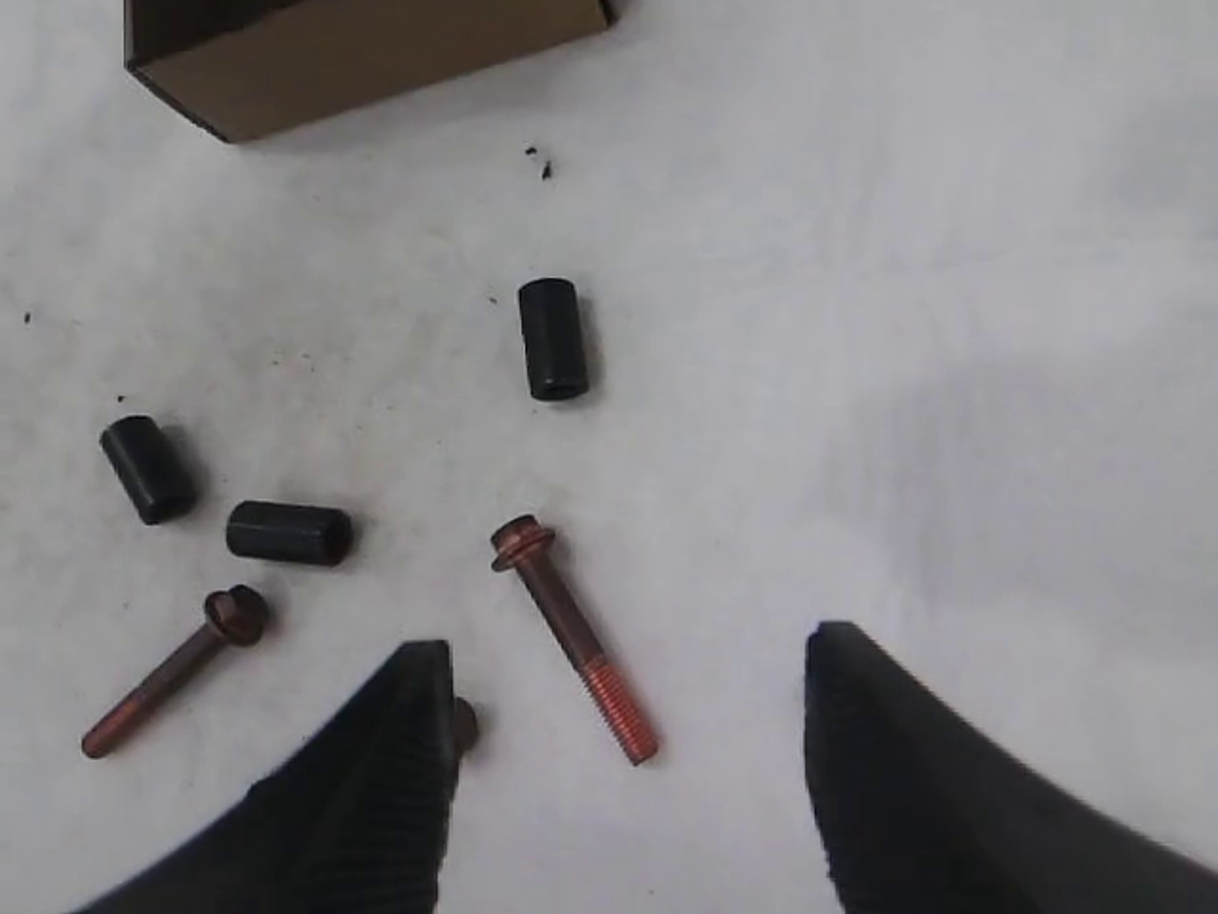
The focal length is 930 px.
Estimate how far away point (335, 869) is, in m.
0.08
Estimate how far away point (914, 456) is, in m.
0.24
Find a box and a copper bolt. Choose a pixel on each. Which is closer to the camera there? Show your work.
Box: pixel (252, 67), depth ~ 29.3 cm
Copper bolt: pixel (522, 543), depth ~ 25.0 cm
Compare the depths: 25.0 < 29.3
Closer: copper bolt
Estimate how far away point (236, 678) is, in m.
0.28
